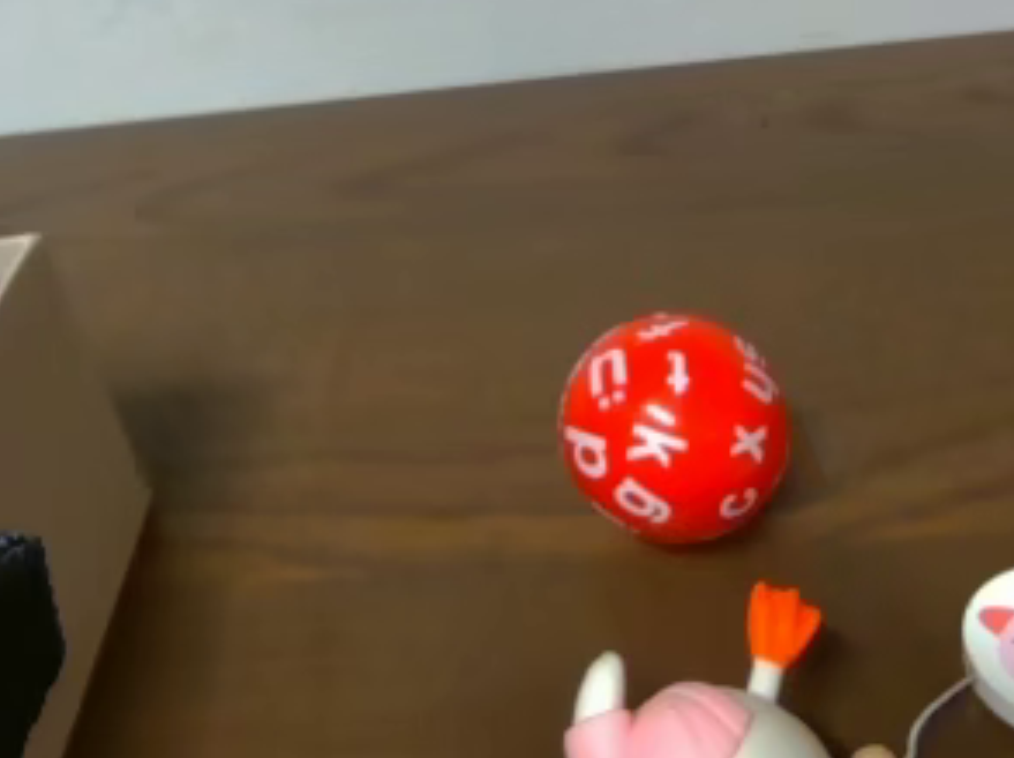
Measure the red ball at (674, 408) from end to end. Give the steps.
Actual size ≈ 5.9 cm
Edges: (674, 316), (674, 541)
Apparent size = 541 − 316 = 225 px
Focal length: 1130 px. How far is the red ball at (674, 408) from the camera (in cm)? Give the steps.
Distance = focal length × actual size ÷ apparent size = 1130 × 5.9 ÷ 225 = 29.6 cm
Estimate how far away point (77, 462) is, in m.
0.31
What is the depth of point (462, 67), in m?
0.62
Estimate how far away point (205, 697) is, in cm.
29.6
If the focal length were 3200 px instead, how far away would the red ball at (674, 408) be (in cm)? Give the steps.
Distance = focal length × actual size ÷ apparent size = 3200 × 5.9 ÷ 225 = 83.9 cm
